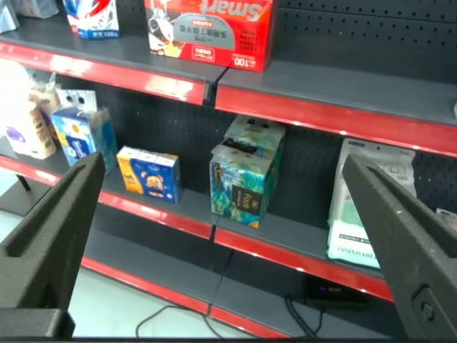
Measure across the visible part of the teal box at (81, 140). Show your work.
Actual size: about 15.0 cm
Endpoints: (61, 146), (113, 133)
Size in pixels = sqrt((113 - 61)^2 + (146 - 133)^2) = 54 px
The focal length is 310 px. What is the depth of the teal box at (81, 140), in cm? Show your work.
Depth = focal length * actual size / size in pixels = 310 * 15.0 / 54 = 86.1 cm
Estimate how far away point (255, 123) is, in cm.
79.1
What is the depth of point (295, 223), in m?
0.807
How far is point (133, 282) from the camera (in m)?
1.076
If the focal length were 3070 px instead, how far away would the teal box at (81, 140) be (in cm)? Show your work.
Depth = focal length * actual size / size in pixels = 3070 * 15.0 / 54 = 852.8 cm
